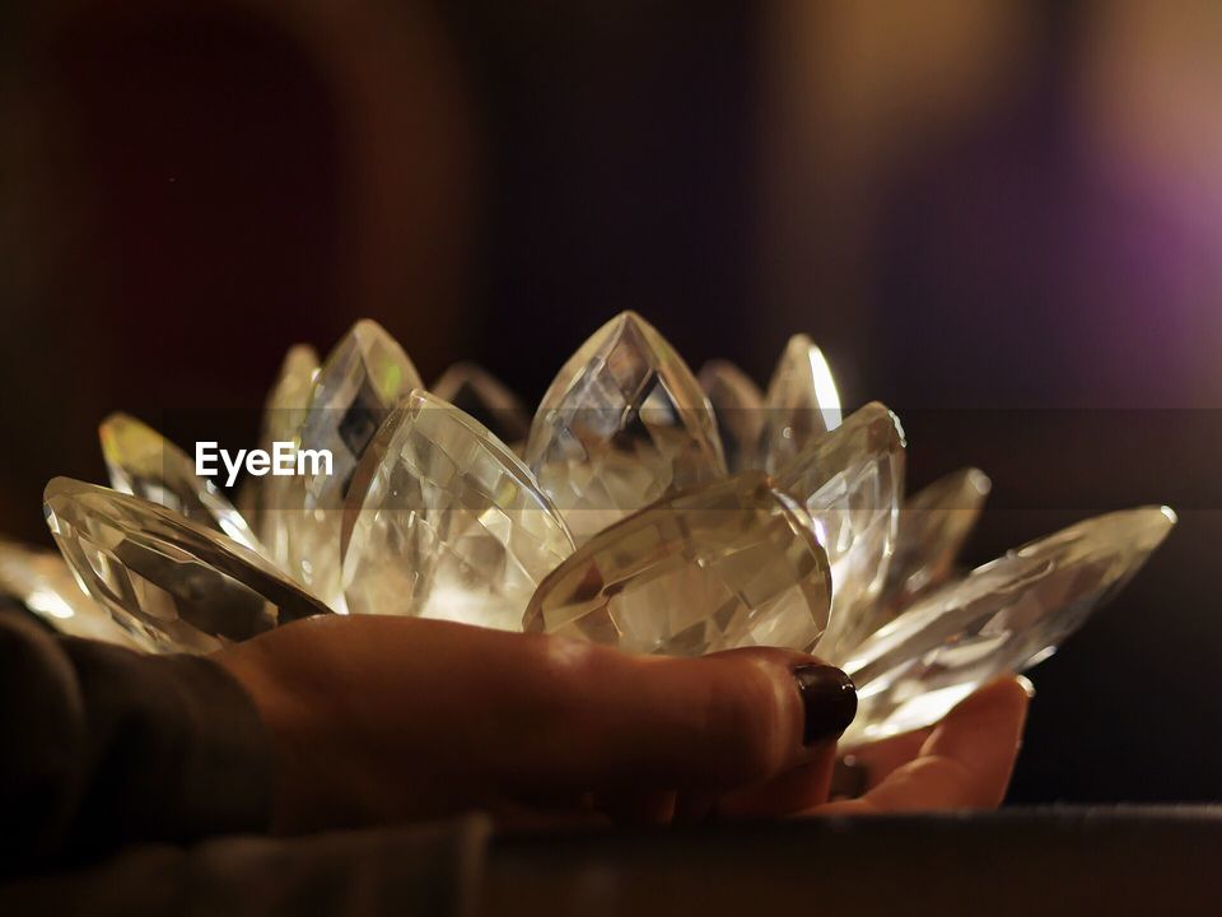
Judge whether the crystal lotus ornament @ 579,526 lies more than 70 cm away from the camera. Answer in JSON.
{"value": false}
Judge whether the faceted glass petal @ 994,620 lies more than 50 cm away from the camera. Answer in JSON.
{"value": false}
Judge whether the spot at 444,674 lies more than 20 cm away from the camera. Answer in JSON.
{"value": true}
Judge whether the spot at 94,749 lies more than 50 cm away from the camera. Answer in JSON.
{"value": false}
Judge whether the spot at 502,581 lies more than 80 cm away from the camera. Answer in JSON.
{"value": false}
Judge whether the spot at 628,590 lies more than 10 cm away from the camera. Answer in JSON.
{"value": true}
